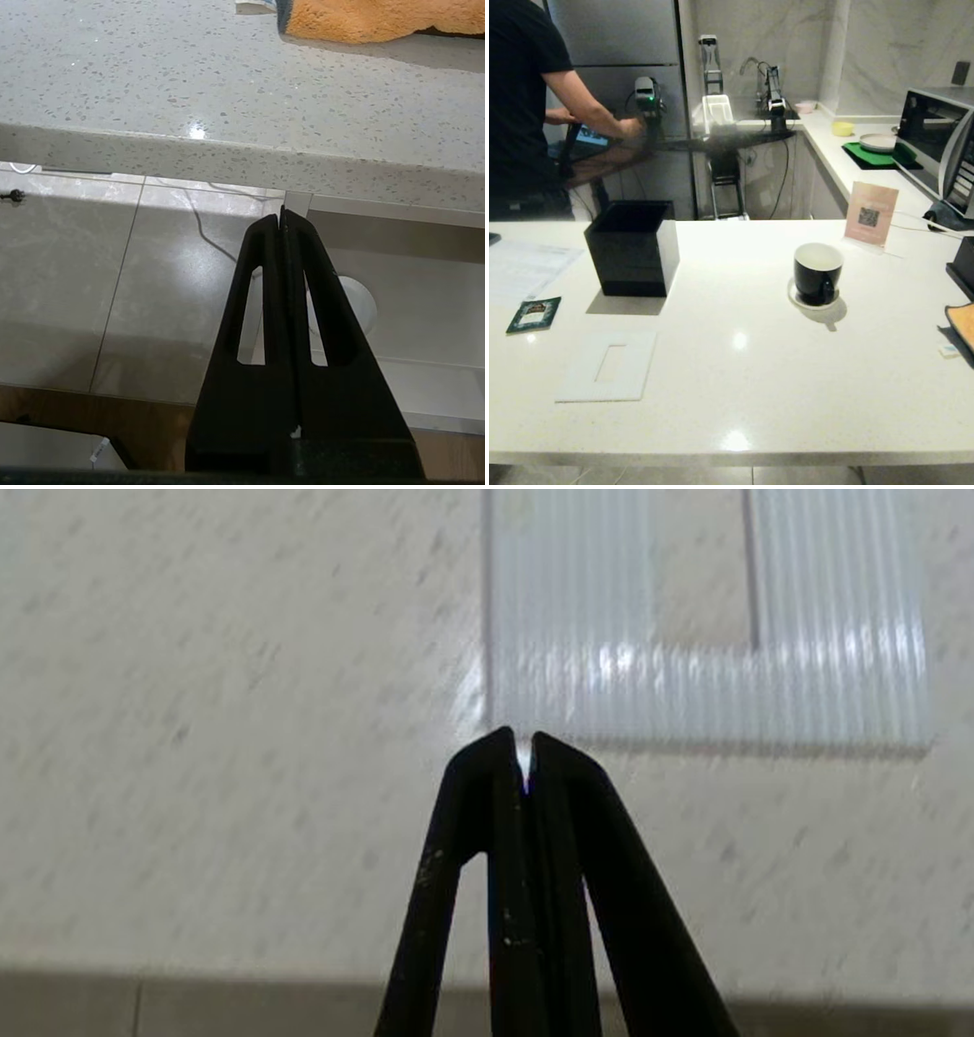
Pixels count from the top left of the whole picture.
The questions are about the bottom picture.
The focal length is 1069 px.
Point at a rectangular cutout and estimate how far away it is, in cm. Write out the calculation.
Position in the image: (706, 551)
Opposite edges: (653, 544), (747, 540)
Apparent size = √((747 - 653)² + (544 - 540)²) = 94 px
Physical size ≈ 2.8 cm
Distance = focal length × physical size / apparent size = 1069 × 2.8 / 94 = 31.8 cm
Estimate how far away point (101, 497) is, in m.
0.305
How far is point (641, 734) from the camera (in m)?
0.292
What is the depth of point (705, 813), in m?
0.291
